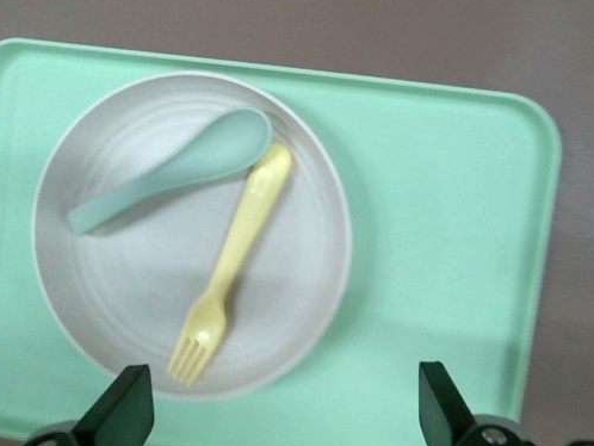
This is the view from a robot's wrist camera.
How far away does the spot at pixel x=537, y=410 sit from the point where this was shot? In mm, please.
about 288 millimetres
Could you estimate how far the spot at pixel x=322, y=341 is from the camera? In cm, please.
about 30.1 centimetres
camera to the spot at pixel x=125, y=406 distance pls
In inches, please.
about 5.3 inches
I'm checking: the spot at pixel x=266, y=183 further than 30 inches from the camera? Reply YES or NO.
NO
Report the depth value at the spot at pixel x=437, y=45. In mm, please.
about 280 millimetres
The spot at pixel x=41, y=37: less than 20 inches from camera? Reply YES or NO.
YES
